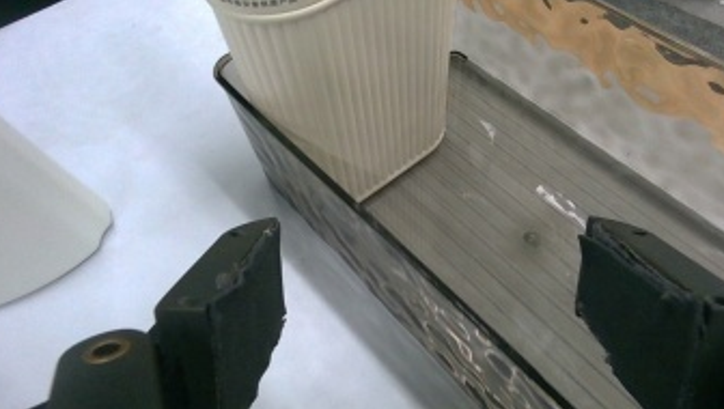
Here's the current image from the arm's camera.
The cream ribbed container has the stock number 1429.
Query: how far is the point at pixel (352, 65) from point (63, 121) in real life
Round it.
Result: about 23 cm
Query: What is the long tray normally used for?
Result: Holding or organizing items
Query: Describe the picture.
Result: A cream ribbed container stands at one end of a long, dark translucent tray on a white surface, with two black gripper fingers in the foreground.
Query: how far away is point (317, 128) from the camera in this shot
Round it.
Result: about 19 cm
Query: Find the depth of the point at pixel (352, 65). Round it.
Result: about 18 cm
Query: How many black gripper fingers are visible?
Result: Two
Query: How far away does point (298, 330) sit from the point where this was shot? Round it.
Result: about 22 cm
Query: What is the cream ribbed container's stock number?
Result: Its stock number is 1429.
